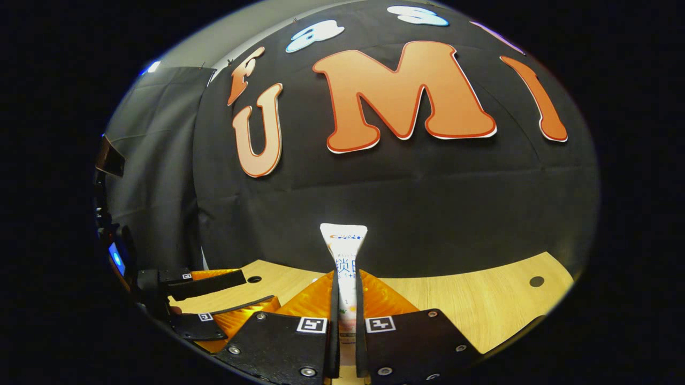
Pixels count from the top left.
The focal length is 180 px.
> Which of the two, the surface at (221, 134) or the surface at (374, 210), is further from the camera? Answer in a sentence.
Out of the surface at (221, 134) and the surface at (374, 210), the one further from the camera is the surface at (221, 134).
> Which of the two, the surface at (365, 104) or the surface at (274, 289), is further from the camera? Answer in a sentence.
Out of the surface at (365, 104) and the surface at (274, 289), the one further from the camera is the surface at (274, 289).
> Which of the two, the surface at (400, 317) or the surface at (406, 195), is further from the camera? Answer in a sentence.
Out of the surface at (400, 317) and the surface at (406, 195), the one further from the camera is the surface at (406, 195).
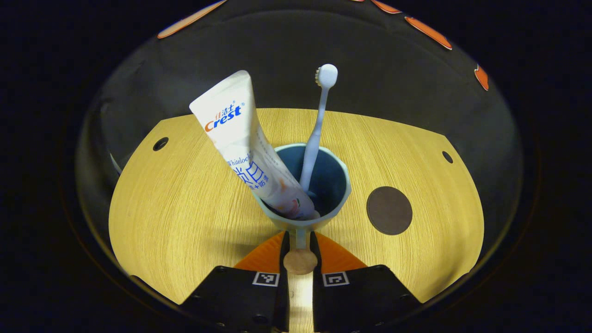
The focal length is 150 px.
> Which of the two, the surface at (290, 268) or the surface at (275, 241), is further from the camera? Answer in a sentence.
Out of the surface at (290, 268) and the surface at (275, 241), the one further from the camera is the surface at (275, 241).
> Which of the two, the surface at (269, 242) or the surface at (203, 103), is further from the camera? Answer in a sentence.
Out of the surface at (269, 242) and the surface at (203, 103), the one further from the camera is the surface at (269, 242).
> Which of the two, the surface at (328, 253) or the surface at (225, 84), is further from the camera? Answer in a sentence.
Out of the surface at (328, 253) and the surface at (225, 84), the one further from the camera is the surface at (328, 253).
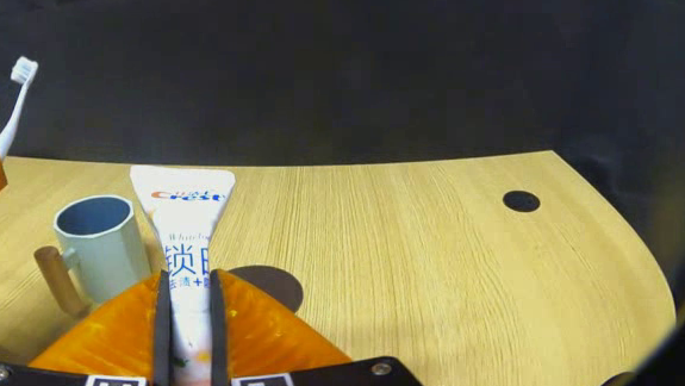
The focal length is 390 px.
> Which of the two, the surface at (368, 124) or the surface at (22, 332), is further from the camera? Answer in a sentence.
Out of the surface at (368, 124) and the surface at (22, 332), the one further from the camera is the surface at (368, 124).
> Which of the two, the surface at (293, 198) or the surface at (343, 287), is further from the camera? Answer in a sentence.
Out of the surface at (293, 198) and the surface at (343, 287), the one further from the camera is the surface at (293, 198).
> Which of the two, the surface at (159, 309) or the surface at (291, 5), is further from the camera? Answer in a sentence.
Out of the surface at (159, 309) and the surface at (291, 5), the one further from the camera is the surface at (291, 5).
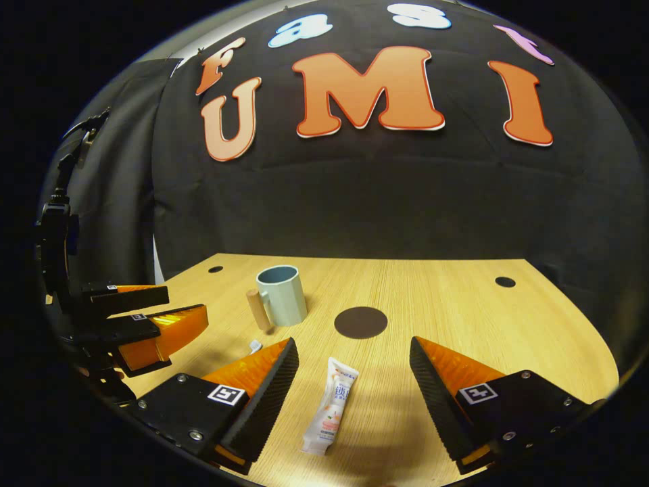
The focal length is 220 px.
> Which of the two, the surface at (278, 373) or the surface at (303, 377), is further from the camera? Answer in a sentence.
Out of the surface at (278, 373) and the surface at (303, 377), the one further from the camera is the surface at (303, 377).
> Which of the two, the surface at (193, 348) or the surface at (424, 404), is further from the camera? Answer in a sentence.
Out of the surface at (193, 348) and the surface at (424, 404), the one further from the camera is the surface at (193, 348).
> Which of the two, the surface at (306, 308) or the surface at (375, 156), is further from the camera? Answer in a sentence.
Out of the surface at (306, 308) and the surface at (375, 156), the one further from the camera is the surface at (375, 156).
